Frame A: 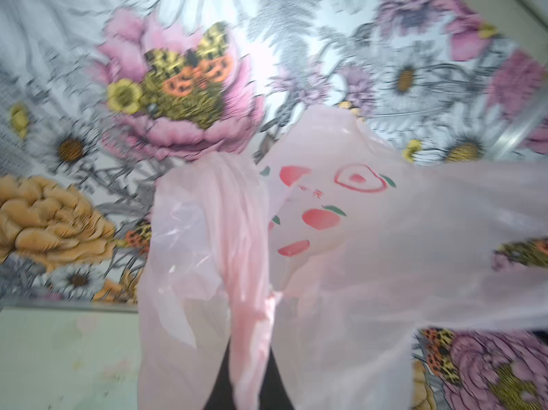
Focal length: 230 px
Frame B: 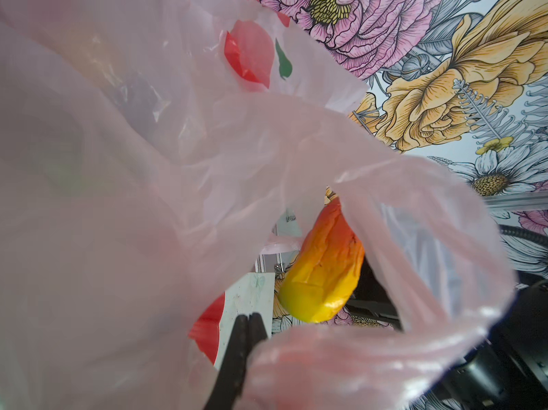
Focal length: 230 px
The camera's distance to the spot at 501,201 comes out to 867 mm.
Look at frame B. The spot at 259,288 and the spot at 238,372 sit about 696 mm from each other.
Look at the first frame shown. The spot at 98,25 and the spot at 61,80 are 108 mm apart.
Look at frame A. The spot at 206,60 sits 401 mm from the camera.
